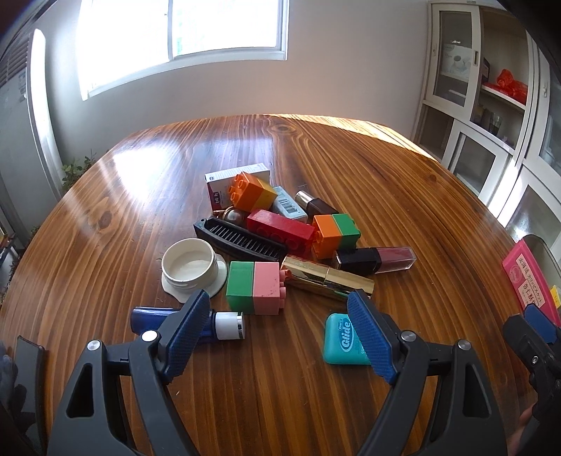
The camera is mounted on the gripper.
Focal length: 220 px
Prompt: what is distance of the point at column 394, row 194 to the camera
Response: About 30.9 centimetres from the camera.

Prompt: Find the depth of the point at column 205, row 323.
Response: 10.1 centimetres, roughly.

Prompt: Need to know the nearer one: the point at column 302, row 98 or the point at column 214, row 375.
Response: It looks like the point at column 214, row 375 is nearer.

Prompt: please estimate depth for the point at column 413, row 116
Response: Roughly 113.9 centimetres.

